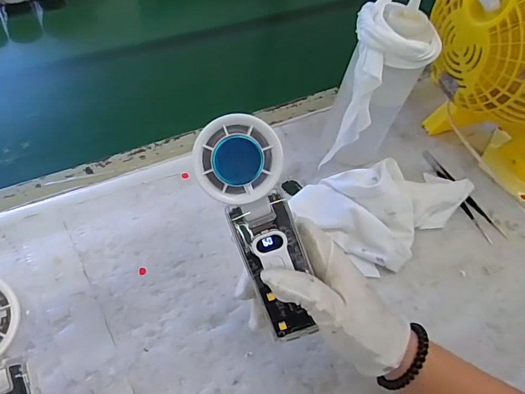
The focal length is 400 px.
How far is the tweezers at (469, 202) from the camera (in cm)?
45.6
